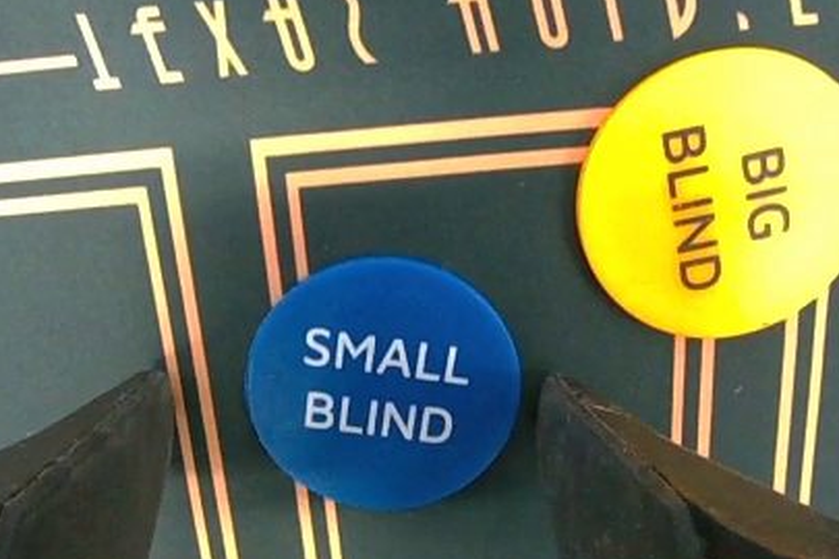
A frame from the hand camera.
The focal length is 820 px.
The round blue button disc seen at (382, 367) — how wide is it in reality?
Around 4.8 cm.
